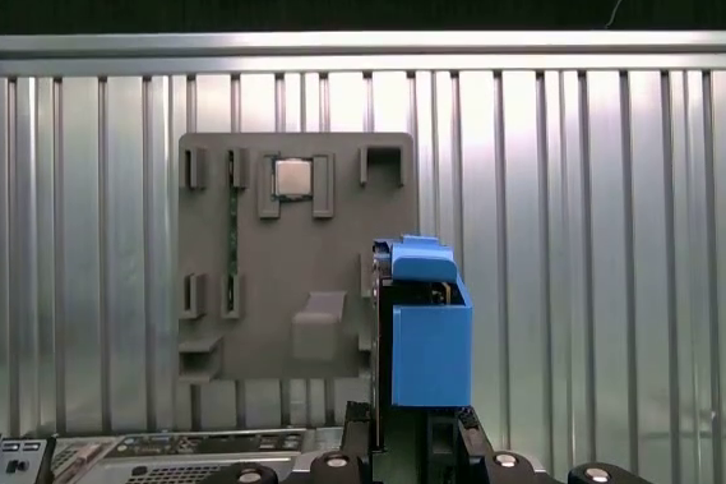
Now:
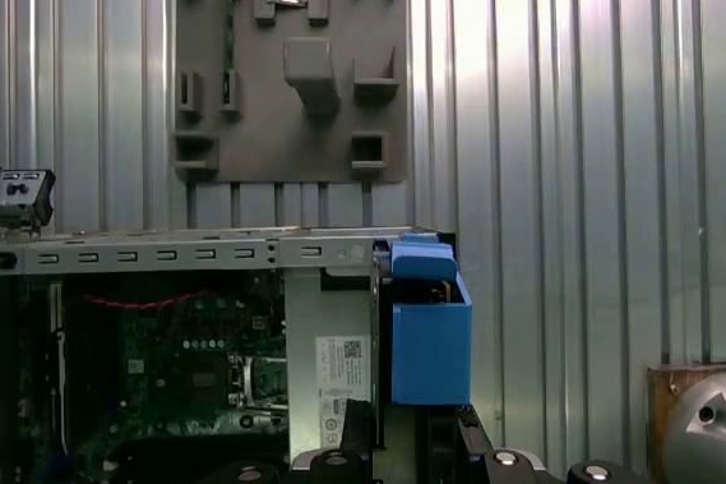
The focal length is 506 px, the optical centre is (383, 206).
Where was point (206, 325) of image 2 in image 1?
out of view
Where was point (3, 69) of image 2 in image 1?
[3, 265]
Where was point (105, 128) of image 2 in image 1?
[107, 324]
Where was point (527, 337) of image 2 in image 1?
out of view
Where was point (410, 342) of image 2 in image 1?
moved
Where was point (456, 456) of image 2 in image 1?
on the gripper
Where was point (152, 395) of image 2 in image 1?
out of view
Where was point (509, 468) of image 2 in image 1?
on the gripper
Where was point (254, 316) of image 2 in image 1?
out of view
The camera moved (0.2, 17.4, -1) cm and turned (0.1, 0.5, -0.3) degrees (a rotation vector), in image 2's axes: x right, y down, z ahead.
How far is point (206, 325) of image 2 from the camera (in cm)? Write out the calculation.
In image 1: out of view, so can't triangulate
Depth ≈ 43.6 cm
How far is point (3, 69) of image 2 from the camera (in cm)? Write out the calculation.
In image 1: (3, 265)
Lens distortion: small
Corrected for the turn = (3, 265) rotated by (-0.1, -0.5, 0.3) degrees = (-4, 264)
Parallax in y = 264 - 69 = 195 px
Pixels from centre = 264 - 206 = 58 px
Depth = (focal length * move down - pixels from centre * move ahead) / parallax = (506 * 17.4 - 58 * (-1)) / 195 = (8804.4 - (-58)) / 195 = 8862.4 / 195 = 45.4 cm
